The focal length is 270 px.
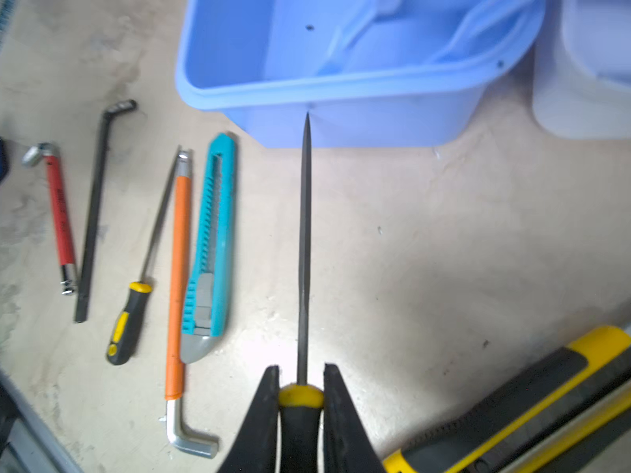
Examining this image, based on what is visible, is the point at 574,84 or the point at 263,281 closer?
the point at 574,84

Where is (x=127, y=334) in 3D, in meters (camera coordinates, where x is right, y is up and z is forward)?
(-0.149, -0.073, 0.204)

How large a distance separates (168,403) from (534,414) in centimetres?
21.7

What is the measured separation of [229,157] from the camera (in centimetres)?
19.7

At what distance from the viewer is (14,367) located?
0.263m

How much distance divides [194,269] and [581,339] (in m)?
0.218

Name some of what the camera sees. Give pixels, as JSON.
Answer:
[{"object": "needle file", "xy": [304, 245]}]

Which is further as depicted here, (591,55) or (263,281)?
(263,281)

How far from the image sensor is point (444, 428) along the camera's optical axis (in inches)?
5.34

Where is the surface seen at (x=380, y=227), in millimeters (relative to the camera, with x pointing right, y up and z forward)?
(39, 5, 166)

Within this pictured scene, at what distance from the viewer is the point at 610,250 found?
132mm

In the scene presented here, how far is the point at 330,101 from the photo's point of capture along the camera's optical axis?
116mm

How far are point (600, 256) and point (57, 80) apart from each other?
1.717 feet

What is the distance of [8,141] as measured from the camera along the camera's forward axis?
1.084 ft

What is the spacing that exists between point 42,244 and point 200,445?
27.2cm

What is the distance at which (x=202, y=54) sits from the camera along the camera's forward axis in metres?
0.147

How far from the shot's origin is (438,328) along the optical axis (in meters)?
0.150
